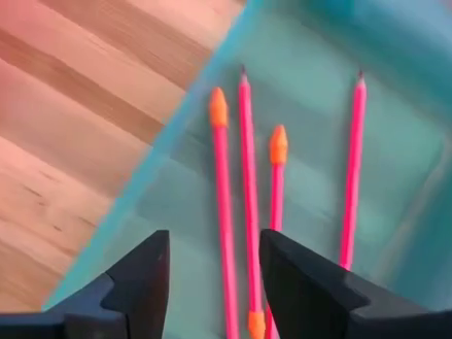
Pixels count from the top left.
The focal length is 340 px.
A point further along the ray from the pink pencil at (x=360, y=87) past the salmon-pink pencil at (x=255, y=315) lies on which side of the salmon-pink pencil at (x=255, y=315), right or left?
Answer: Left
Which object has less sideways clearance from the picture's right border, the salmon-pink pencil at (x=255, y=315) or the pink pencil at (x=360, y=87)?
Answer: The pink pencil
